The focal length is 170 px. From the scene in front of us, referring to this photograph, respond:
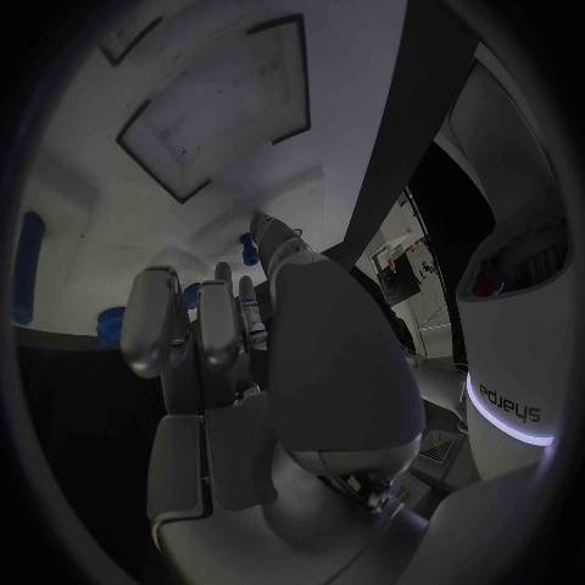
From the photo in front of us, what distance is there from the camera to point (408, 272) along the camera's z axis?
1.404m

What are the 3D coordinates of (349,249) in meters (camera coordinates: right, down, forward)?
(0.125, -0.071, 0.320)

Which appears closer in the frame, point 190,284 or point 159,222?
point 159,222

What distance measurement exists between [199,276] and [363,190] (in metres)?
0.191

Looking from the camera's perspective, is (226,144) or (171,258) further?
(171,258)

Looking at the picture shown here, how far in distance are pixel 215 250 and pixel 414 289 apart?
1.808 meters

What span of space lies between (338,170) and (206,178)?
0.101 m

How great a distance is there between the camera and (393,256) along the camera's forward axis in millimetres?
1515

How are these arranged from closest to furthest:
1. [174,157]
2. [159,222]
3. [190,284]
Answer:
1. [174,157]
2. [159,222]
3. [190,284]

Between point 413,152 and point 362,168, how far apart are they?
76mm

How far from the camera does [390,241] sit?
136.5 centimetres

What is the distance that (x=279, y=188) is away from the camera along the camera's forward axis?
0.347 ft

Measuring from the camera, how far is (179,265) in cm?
12.6

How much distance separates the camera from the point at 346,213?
0.187 metres

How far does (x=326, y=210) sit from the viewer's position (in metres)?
0.161

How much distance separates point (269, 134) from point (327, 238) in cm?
17.8

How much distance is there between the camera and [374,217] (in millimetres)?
235

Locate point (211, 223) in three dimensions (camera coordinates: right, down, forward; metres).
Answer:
(-0.057, -0.041, 0.110)

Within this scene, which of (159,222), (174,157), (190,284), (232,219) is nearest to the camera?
(174,157)

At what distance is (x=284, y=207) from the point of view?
12.3cm

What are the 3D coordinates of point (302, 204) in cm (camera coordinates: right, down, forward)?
(1.2, -5.9, 12.8)

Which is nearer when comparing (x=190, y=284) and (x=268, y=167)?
(x=268, y=167)

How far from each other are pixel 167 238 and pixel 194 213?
0.028 meters
